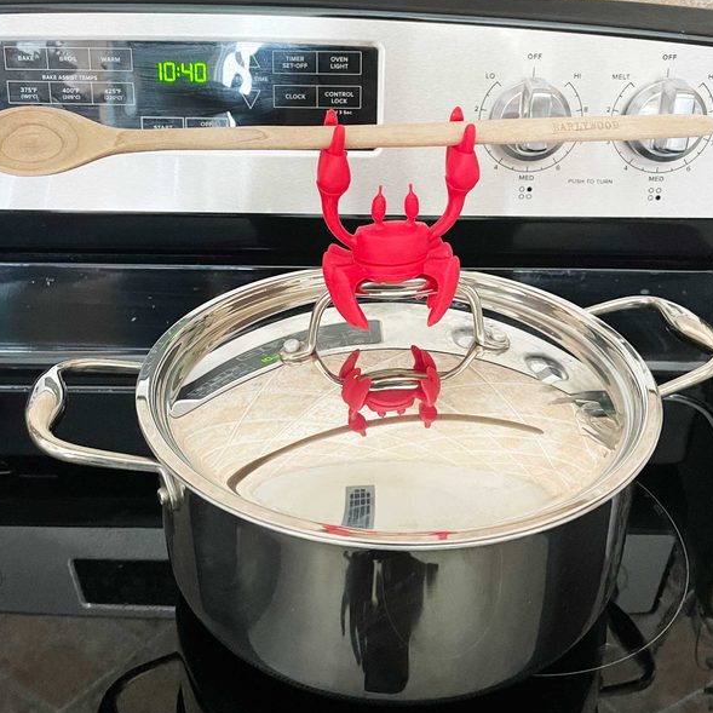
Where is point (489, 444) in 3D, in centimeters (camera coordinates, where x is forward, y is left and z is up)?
(46, -7, -4)

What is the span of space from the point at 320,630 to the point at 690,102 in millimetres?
413

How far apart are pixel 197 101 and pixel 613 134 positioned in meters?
0.27

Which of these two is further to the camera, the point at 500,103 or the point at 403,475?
the point at 500,103

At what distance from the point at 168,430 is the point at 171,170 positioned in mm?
243

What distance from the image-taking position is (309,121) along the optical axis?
23.7 inches

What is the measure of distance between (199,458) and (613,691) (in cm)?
24

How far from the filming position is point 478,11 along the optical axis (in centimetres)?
59

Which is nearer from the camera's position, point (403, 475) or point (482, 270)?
point (403, 475)

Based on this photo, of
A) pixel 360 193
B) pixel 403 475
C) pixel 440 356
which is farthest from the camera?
pixel 360 193

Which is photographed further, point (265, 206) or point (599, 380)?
point (265, 206)

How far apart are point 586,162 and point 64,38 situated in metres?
0.35

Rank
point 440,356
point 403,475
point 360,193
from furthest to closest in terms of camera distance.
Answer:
point 360,193 → point 440,356 → point 403,475

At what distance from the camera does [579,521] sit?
0.39 meters

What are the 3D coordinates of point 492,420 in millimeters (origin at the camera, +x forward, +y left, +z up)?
(478, -71, -34)

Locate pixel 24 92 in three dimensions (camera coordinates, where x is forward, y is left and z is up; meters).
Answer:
(0.60, 0.22, 0.17)

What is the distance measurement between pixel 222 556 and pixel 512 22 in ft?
1.28

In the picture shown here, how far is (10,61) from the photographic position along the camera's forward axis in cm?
59

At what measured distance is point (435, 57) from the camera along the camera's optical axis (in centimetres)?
59

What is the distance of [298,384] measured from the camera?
0.50 meters

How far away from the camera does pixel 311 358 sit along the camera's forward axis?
518 mm

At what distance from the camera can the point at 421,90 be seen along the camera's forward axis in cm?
60

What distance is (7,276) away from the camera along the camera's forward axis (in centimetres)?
67
